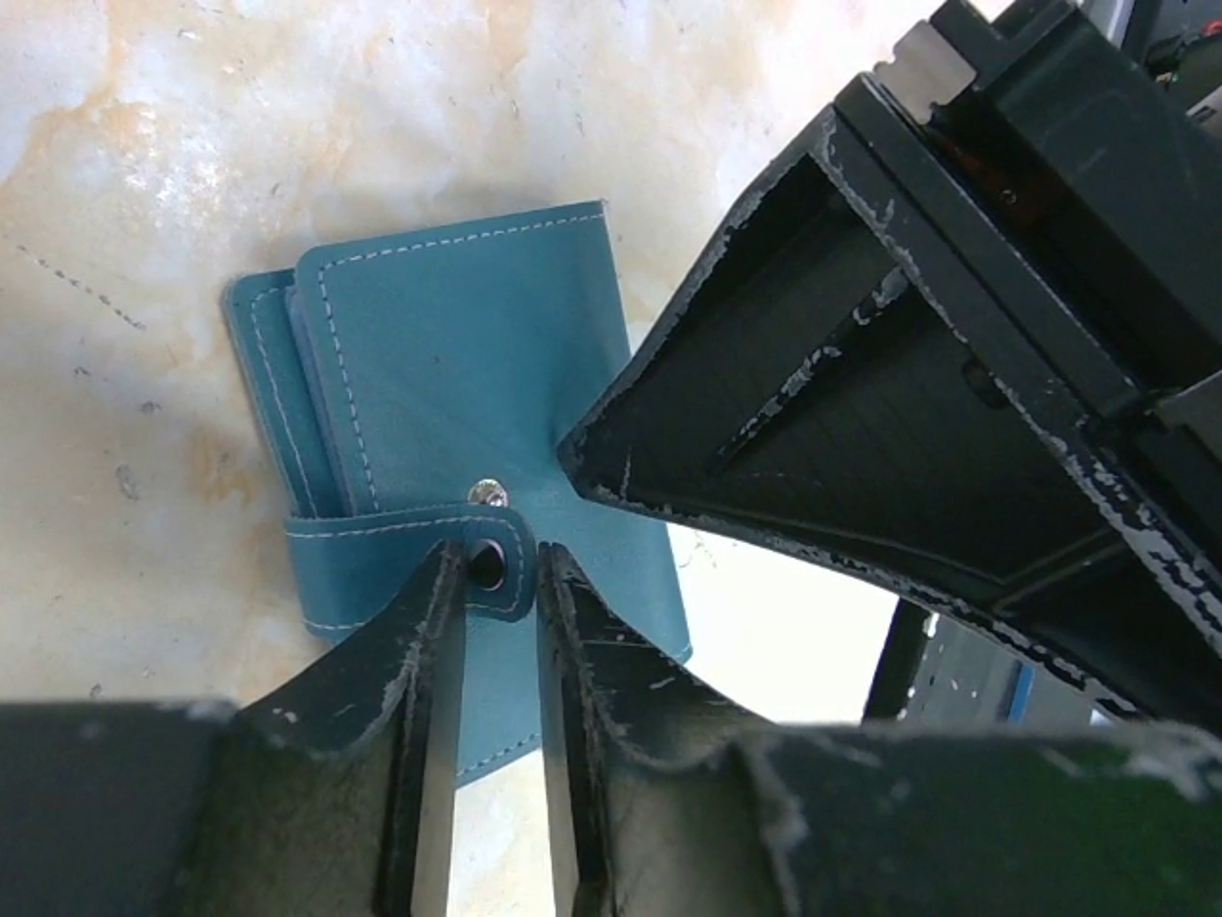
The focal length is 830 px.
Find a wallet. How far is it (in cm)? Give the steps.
Position in the image: (432, 344)
Edges: (408, 234), (514, 759)
Size in pixels = sqrt((514 - 408)^2 + (759 - 234)^2) = 536 px
True size ≈ 10.4 cm
Depth = focal length * true size / size in pixels = 830 * 10.4 / 536 = 16.1 cm
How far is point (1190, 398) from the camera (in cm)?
8.0
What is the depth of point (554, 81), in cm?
18.0
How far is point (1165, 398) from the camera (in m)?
0.083
